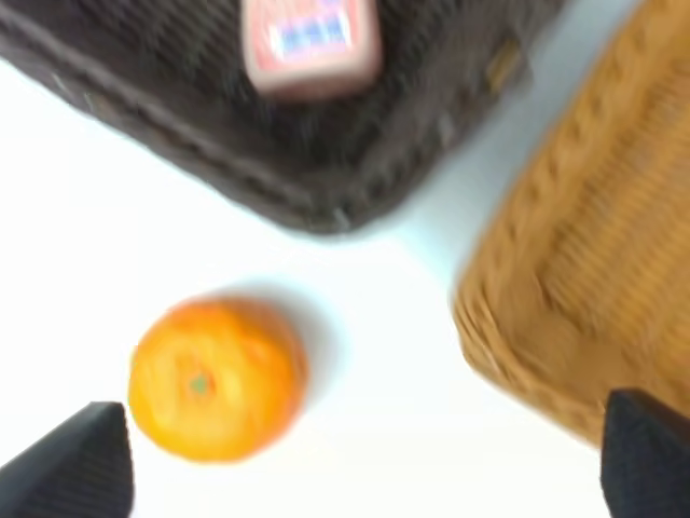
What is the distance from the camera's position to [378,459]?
298mm

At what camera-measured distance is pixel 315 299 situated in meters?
0.30

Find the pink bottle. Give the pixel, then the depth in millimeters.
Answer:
[311,44], 239 millimeters

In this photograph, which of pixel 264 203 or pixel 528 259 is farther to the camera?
pixel 528 259

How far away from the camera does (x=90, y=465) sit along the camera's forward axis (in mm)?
103

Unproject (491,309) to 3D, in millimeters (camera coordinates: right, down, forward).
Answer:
(51, 16, 225)

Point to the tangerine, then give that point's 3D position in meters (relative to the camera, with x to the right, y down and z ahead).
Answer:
[217, 378], at (-0.048, 0.044, 0.248)

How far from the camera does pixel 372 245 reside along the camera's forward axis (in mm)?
297

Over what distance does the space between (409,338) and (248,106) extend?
0.13 meters

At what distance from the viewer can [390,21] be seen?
0.28 metres

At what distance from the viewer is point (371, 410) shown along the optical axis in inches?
11.72

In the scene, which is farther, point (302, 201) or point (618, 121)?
point (618, 121)

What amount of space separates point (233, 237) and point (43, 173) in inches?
3.69

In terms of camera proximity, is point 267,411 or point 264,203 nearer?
point 264,203

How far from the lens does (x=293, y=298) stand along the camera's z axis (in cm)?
29.9

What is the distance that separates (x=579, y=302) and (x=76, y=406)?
0.23 m

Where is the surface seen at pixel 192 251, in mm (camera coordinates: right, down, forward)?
(-70, -5, 302)

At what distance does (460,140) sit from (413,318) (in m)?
0.12

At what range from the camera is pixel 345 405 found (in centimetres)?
29.8
